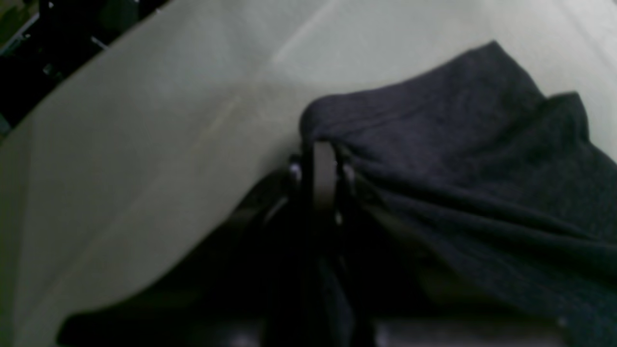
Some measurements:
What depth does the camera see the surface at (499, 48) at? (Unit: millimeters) 202 mm
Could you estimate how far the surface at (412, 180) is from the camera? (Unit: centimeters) 14.3 cm
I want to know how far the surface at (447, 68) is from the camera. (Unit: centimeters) 18.4 cm
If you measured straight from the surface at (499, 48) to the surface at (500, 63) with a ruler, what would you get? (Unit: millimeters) 26 mm
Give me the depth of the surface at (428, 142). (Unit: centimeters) 15.7 cm
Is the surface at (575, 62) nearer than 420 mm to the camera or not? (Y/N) Y
